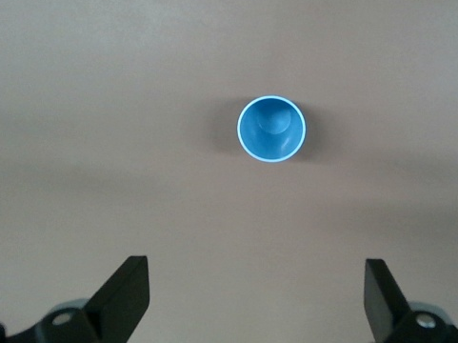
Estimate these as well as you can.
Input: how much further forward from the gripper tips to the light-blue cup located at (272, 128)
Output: The light-blue cup located at (272, 128) is 37 cm ahead.
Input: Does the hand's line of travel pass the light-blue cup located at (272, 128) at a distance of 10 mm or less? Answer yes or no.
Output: no
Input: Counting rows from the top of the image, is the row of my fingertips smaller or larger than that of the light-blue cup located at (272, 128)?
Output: The row number is larger for the fingertips.
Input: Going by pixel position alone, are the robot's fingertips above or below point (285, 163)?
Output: In the photo, the robot's fingertips are below point (285, 163).
